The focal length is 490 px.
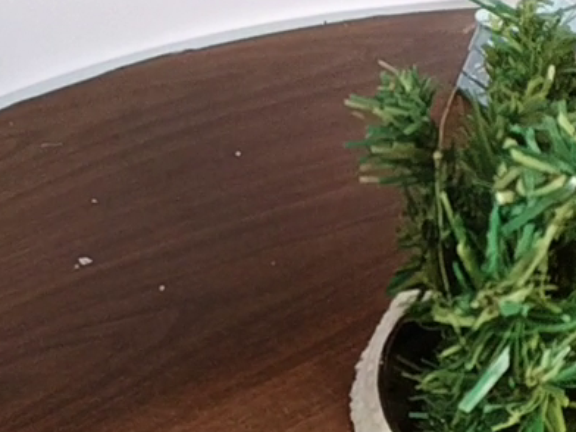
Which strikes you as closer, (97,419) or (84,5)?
(97,419)

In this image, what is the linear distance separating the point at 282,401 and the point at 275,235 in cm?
11.3

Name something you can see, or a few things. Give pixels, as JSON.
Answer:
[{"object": "tree", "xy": [551, 268]}]

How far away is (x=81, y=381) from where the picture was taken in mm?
255

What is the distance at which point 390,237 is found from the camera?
0.35 meters

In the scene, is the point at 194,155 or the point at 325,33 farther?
the point at 325,33

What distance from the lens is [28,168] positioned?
332mm

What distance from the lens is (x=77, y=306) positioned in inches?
11.02

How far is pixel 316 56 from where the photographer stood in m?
0.46

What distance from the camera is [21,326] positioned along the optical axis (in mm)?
265

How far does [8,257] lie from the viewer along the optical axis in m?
0.29

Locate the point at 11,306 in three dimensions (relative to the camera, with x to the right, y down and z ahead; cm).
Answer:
(-17.3, 5.2, 27.1)

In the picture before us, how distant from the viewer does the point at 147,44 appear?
43.4 cm

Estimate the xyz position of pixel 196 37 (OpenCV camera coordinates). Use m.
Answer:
(-0.086, -0.172, 0.449)

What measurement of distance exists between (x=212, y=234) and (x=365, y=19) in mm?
325

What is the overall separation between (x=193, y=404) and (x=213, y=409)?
12mm

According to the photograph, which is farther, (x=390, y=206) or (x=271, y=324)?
(x=390, y=206)

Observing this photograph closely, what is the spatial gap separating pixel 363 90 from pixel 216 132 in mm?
146
